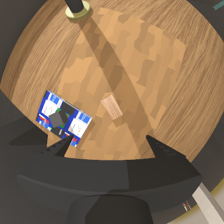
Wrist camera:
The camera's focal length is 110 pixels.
the surface at 192,92 distance from lens ... 309 millimetres
the surface at 6,121 camera range ... 1132 millimetres
the book at 72,115 distance from lens ... 308 millimetres
3D distance between the surface at 35,109 and the block at 111,107 ... 279 millimetres
